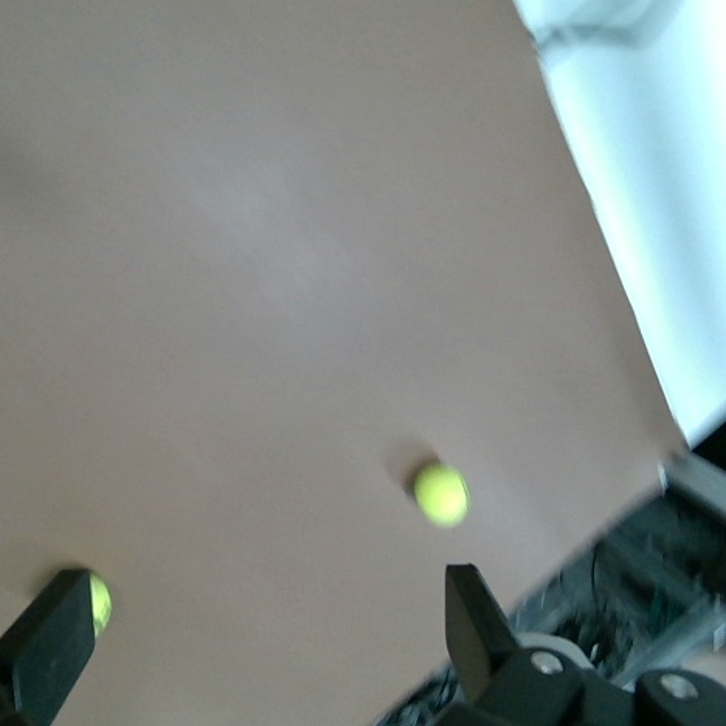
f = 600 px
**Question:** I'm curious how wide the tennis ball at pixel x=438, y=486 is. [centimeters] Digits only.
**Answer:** 6.5

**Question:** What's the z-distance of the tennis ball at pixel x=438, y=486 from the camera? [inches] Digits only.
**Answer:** 29.7

